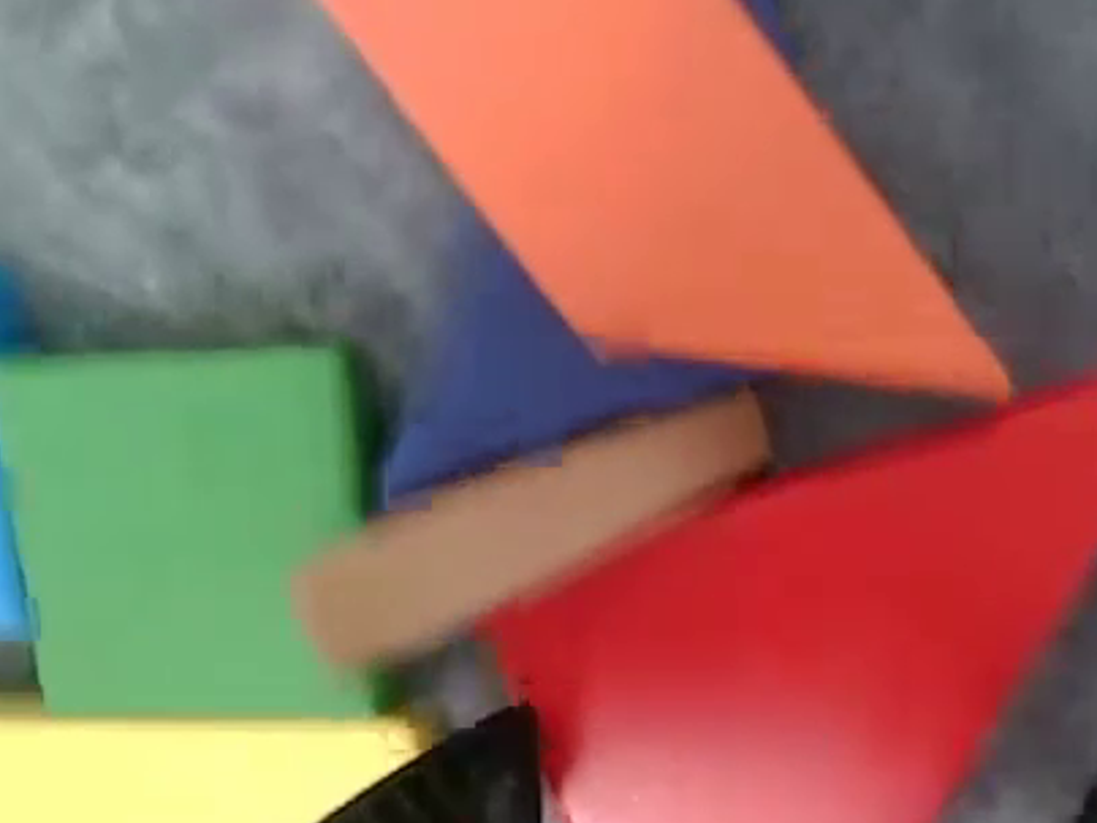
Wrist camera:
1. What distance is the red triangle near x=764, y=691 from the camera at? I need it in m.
It's roughly 0.114 metres from the lens.
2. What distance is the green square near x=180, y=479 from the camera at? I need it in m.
It's roughly 0.118 metres from the lens.
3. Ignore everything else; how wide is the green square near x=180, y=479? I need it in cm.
The green square near x=180, y=479: about 3.5 centimetres.
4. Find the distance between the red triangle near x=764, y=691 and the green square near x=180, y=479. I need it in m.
Around 0.059 metres.
